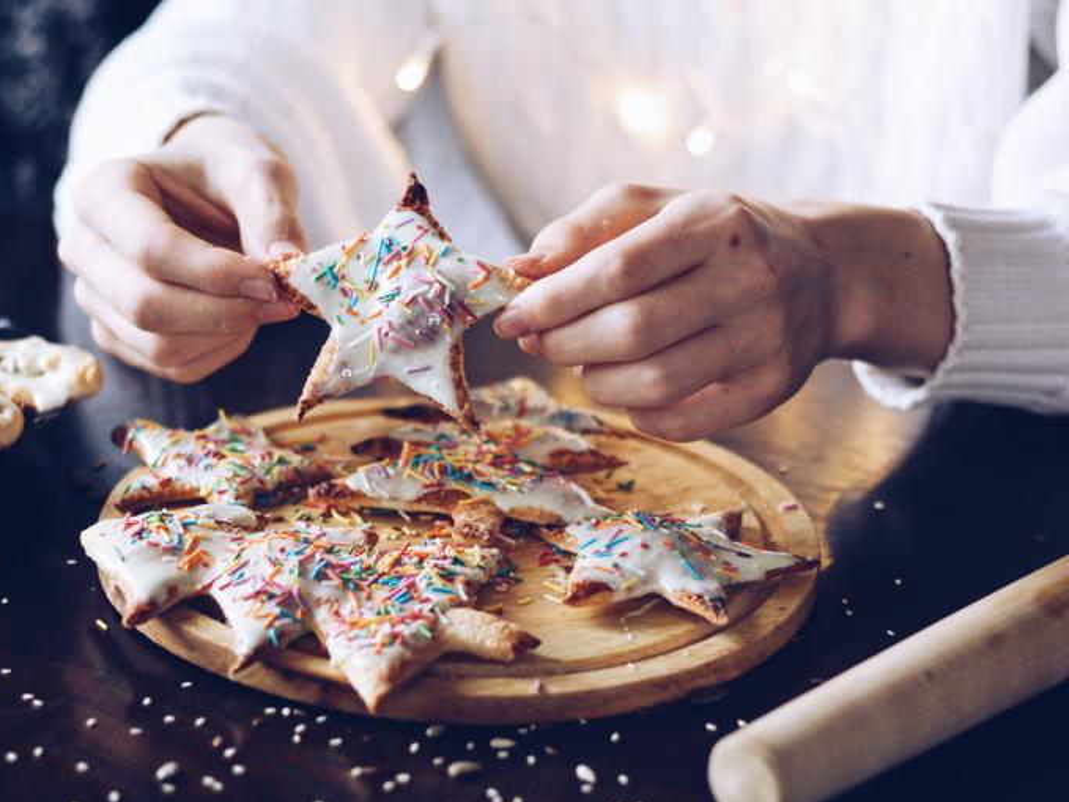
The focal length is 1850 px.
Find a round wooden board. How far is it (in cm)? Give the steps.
Position in the image: (567, 638)
Endpoints: (114, 601), (813, 575)
Size in the image = √((813 − 114)² + (601 − 575)²) = 699 px
Actual size ≈ 25.0 cm
Depth = focal length × actual size / size in the image = 1850 × 25.0 / 699 = 66.2 cm
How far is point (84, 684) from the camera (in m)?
0.639
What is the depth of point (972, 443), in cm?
86.0
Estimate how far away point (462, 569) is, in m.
0.683
